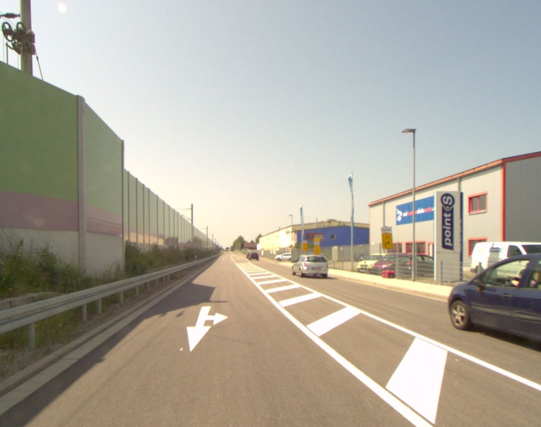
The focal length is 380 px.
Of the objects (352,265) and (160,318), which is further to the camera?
(352,265)

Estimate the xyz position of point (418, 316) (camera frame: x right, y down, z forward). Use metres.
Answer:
(3.84, 2.76, 10.28)

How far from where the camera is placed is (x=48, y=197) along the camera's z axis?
427 inches

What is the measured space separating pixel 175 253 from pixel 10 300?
25930 millimetres

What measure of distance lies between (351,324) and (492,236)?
2301cm

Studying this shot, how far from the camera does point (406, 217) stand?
39.6 metres

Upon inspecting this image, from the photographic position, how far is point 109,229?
14802 mm

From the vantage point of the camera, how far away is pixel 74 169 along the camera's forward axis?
11.9m

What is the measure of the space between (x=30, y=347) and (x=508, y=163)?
1142 inches

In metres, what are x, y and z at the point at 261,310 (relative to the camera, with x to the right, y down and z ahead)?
(-0.31, 2.77, 10.43)

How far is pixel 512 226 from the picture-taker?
87.0 feet

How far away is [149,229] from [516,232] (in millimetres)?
25728

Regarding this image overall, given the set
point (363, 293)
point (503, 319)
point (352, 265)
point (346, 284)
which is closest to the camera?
point (503, 319)

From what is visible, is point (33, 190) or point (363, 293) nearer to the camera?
point (33, 190)

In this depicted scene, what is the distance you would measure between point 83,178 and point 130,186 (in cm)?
1202

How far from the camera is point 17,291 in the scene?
8.04m

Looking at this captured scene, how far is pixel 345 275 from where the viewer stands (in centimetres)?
2580

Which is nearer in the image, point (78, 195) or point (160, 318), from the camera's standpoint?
point (160, 318)

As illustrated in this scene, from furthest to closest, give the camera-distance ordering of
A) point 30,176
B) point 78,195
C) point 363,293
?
point 363,293
point 78,195
point 30,176

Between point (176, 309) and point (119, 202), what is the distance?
7548 mm

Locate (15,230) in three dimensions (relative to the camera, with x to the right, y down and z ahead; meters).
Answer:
(-7.17, 0.45, 9.69)

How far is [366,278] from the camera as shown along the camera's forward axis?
23304mm

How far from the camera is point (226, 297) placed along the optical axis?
13646 millimetres
